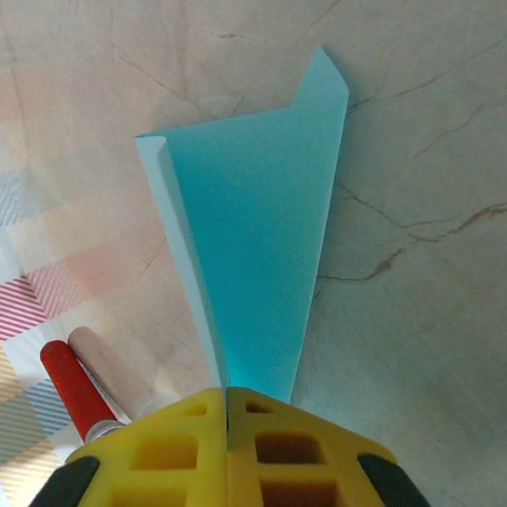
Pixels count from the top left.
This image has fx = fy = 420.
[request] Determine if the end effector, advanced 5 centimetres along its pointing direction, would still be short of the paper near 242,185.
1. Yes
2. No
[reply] 2. No
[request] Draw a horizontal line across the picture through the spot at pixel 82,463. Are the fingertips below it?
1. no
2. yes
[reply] 1. no
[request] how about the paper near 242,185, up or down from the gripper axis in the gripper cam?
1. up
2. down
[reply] 1. up
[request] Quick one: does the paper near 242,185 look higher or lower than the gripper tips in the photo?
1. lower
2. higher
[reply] 2. higher
